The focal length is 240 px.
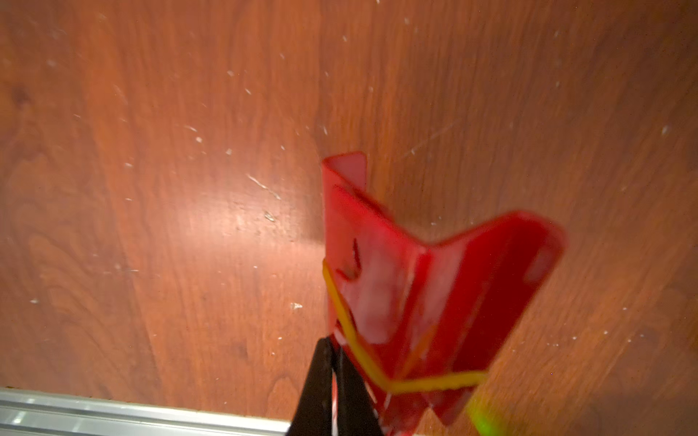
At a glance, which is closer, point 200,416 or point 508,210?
point 508,210

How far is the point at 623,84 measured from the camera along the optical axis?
10.2cm

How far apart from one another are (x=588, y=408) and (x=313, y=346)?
0.196 m

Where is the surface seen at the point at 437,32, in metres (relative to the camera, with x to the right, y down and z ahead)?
(0.039, -0.070, 0.100)

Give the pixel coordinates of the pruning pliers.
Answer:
[415, 283]

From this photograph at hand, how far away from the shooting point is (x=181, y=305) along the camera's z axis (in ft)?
0.512

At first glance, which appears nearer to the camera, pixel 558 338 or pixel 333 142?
pixel 333 142

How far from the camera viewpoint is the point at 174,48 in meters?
0.107

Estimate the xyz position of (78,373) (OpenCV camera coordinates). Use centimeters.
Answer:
(-19.7, 11.0, 18.3)

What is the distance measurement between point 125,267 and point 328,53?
0.163 m

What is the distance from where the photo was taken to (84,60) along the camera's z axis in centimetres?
11.0

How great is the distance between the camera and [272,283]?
0.481 ft

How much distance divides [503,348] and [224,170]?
0.632 feet

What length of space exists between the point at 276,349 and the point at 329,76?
0.515ft

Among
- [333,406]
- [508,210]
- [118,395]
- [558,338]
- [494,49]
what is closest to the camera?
[333,406]

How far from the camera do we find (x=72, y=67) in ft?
0.365

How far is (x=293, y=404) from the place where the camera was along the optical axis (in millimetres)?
183

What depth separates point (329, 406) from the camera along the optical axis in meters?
0.069
